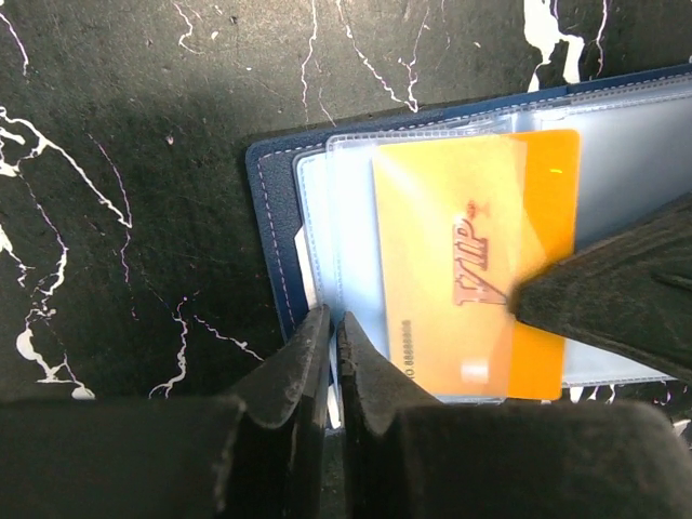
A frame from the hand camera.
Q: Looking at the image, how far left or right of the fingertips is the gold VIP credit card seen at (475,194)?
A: Right: 1.7 inches.
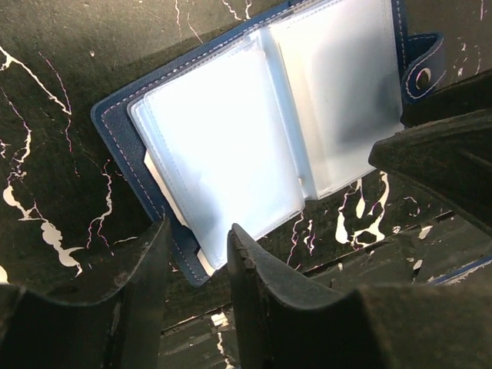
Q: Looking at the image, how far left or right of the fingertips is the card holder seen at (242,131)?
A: Right: 0.8 inches.
